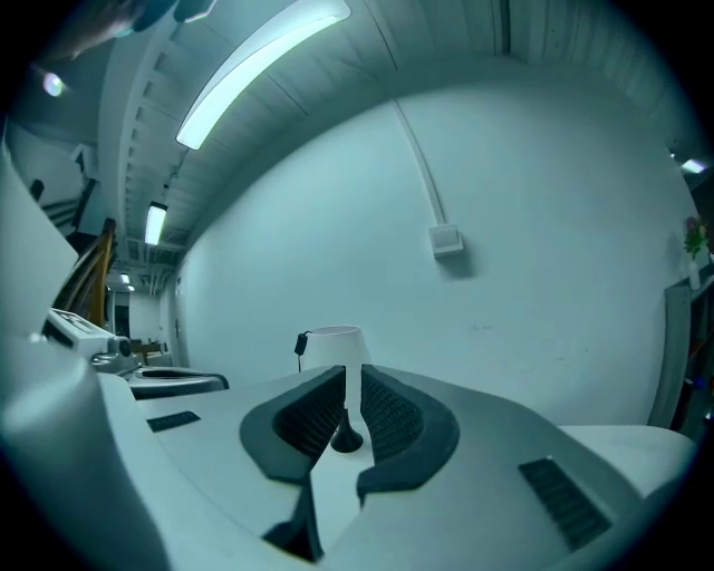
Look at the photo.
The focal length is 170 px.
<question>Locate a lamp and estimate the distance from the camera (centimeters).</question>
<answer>(335, 346), 36.7 centimetres</answer>
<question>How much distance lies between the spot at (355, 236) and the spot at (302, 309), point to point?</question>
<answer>Around 37.5 centimetres, point to point.</answer>
